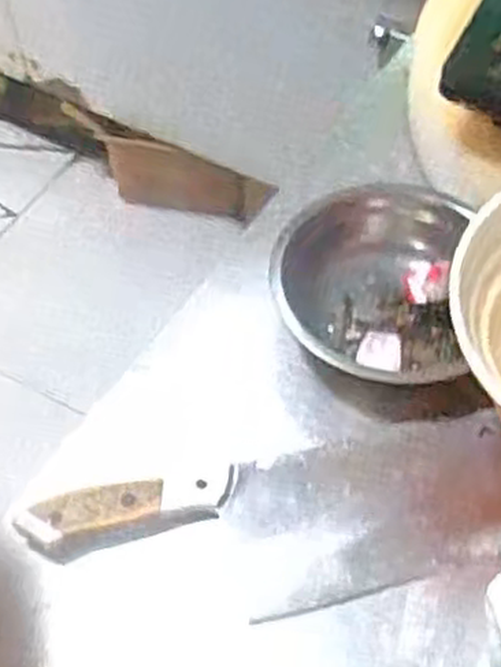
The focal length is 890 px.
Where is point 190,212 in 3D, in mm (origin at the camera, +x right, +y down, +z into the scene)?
(-111, -226, 1755)

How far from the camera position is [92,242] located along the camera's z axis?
175.7 centimetres

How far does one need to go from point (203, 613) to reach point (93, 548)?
74mm

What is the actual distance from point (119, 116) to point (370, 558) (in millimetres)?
1255

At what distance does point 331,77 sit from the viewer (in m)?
1.319

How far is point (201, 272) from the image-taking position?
1.697 m

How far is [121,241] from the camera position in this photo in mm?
1754

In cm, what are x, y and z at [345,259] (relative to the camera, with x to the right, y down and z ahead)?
(6.9, -5.2, 64.3)

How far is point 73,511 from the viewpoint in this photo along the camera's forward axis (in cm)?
51.1

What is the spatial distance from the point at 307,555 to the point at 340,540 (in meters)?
0.022

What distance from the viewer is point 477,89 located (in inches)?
25.52

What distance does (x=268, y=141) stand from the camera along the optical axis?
1.491 metres

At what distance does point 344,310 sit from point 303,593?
0.703 feet

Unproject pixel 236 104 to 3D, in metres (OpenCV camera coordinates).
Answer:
(-0.020, -0.357, 1.465)

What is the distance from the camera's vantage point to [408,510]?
1.727 ft

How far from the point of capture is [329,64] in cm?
130.2
